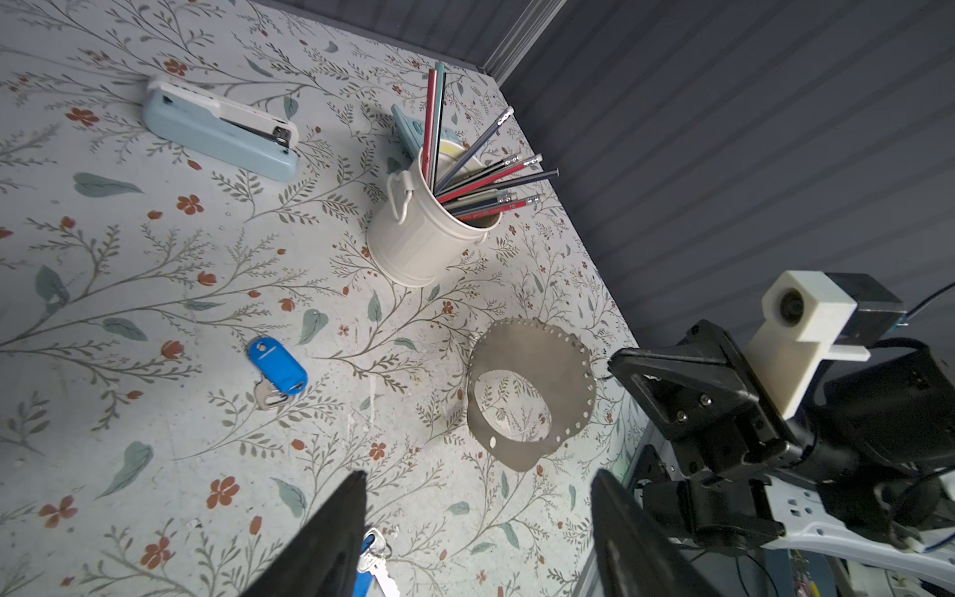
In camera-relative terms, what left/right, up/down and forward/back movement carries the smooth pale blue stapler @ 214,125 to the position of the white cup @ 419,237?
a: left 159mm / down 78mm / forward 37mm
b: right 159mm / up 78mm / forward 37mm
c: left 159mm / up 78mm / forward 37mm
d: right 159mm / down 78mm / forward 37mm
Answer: d
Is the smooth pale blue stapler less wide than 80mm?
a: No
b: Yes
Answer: b
